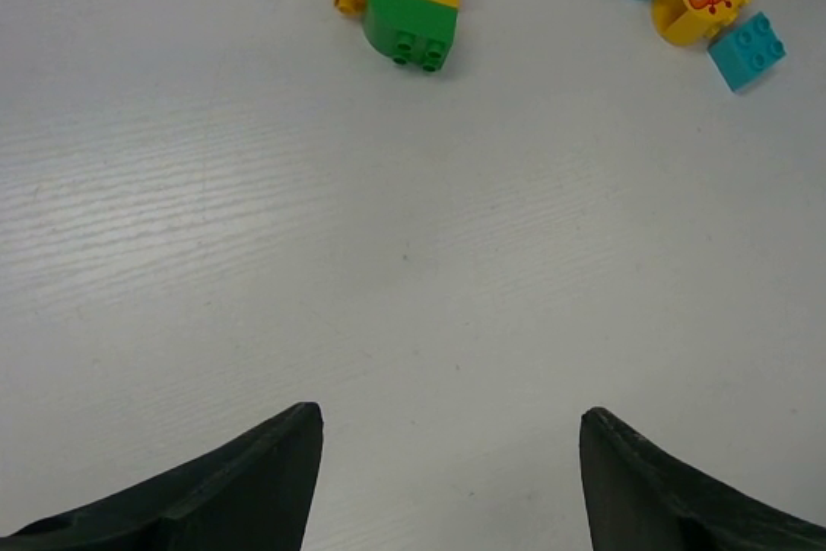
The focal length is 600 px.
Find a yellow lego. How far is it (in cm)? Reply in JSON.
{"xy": [695, 6], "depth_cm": 33.5}
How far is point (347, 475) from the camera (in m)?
0.32
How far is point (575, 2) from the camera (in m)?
0.35
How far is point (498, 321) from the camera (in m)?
0.34
